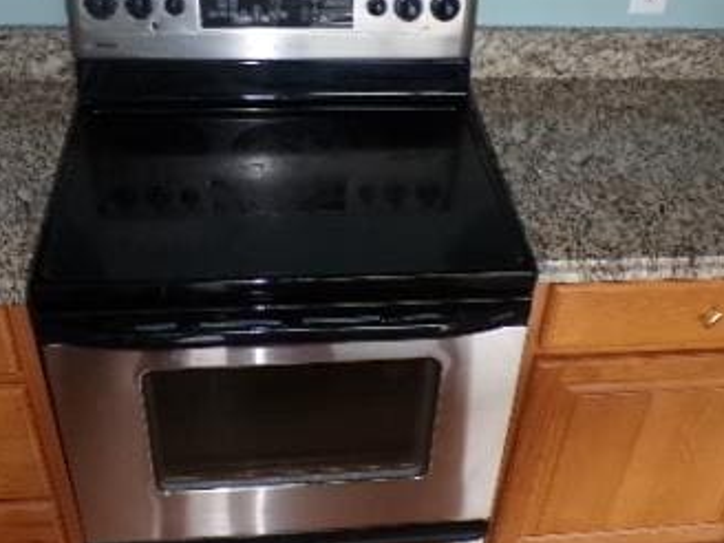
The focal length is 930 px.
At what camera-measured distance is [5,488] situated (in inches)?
59.6

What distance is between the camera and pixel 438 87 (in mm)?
1633

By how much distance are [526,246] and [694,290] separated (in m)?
0.28

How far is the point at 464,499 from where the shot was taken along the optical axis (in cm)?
157

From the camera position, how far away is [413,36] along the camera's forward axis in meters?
1.59

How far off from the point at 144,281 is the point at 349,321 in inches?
10.9

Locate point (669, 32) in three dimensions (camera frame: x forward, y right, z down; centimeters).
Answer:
(173, 59, -45)

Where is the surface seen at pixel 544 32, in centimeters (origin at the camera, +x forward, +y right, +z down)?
(171, 34, -45)

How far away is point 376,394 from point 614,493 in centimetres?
54

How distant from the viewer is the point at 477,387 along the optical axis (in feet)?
4.57

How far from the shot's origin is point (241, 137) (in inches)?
61.6

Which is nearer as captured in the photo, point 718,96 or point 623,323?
point 623,323

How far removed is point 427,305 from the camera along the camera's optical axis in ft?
4.27

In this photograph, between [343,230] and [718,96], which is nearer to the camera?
[343,230]

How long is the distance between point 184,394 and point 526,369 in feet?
1.72

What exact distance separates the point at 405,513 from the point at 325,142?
2.10 ft

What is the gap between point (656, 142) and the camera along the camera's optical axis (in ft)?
5.17

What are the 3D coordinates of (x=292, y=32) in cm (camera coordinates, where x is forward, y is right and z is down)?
(157, -12, -40)

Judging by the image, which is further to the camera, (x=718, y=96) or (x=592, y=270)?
(x=718, y=96)

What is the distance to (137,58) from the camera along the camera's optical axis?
1.57 metres

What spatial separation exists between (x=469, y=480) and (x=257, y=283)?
542 millimetres
